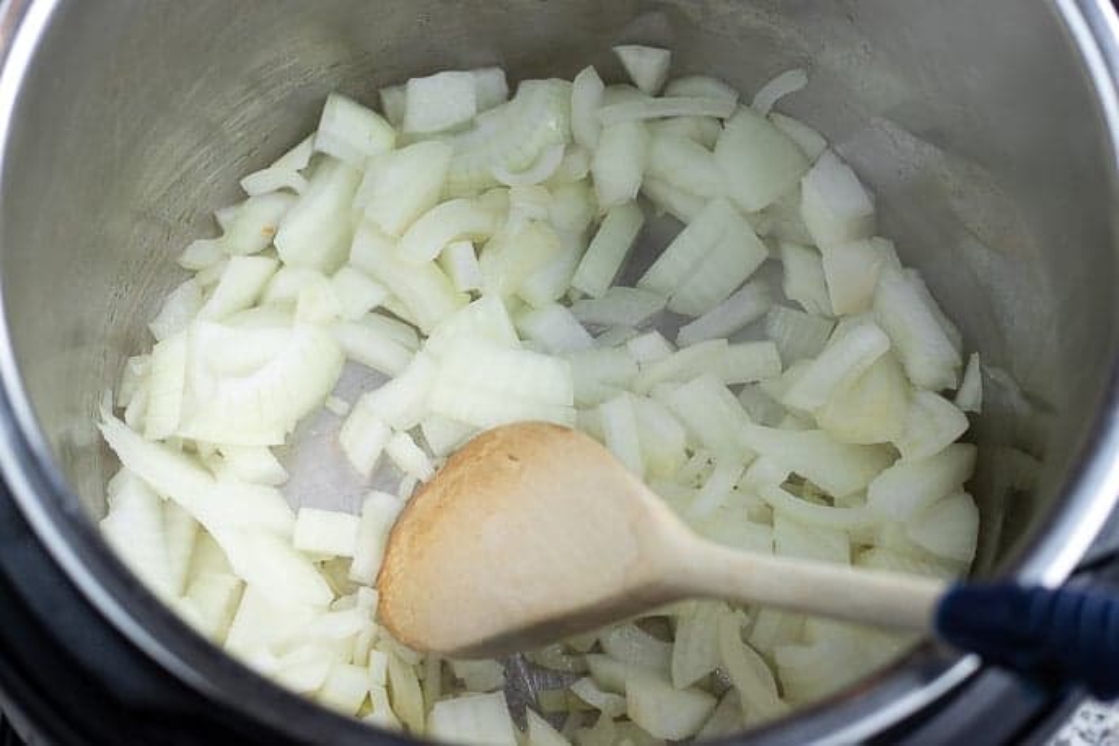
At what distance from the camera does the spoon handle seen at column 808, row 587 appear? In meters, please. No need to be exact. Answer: About 0.36 m from the camera.
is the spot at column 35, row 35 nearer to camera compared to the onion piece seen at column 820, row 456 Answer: Yep.
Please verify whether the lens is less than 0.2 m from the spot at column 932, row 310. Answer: Nope.
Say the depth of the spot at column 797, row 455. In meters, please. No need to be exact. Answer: The depth is 0.46 m.
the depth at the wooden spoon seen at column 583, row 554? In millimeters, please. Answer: Close to 401 mm.
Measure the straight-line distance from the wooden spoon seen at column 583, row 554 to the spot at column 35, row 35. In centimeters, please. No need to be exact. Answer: Approximately 15 cm.
